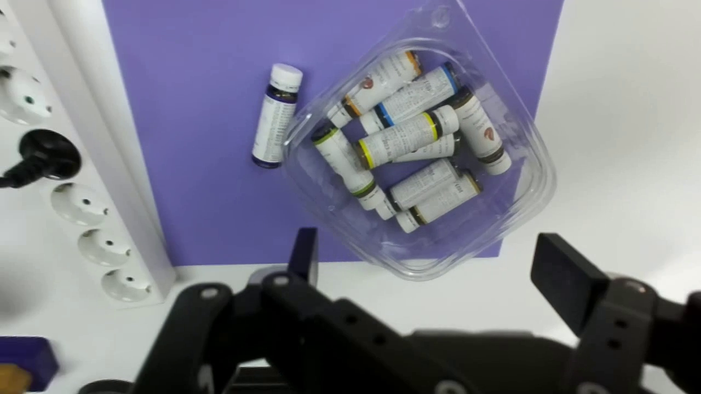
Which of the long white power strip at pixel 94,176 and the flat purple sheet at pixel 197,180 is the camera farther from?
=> The flat purple sheet.
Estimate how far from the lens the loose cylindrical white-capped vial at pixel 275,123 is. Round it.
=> 30 centimeters.
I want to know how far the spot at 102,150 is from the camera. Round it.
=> 30 centimeters.
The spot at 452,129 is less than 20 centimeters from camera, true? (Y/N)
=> N.
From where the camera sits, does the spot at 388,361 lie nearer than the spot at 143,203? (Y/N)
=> Y.
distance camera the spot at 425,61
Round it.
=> 31 centimeters.
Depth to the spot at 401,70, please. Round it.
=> 29 centimeters.
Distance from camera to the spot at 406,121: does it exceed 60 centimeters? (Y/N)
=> N.
